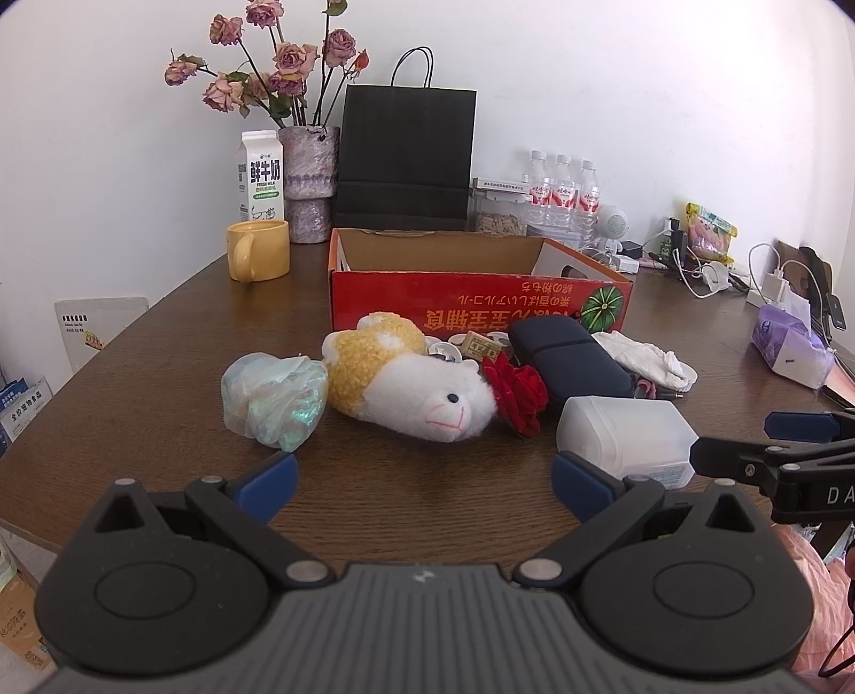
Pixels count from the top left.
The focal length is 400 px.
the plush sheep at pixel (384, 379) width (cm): 11.7
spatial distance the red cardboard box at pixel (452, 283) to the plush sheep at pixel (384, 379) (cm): 15.1
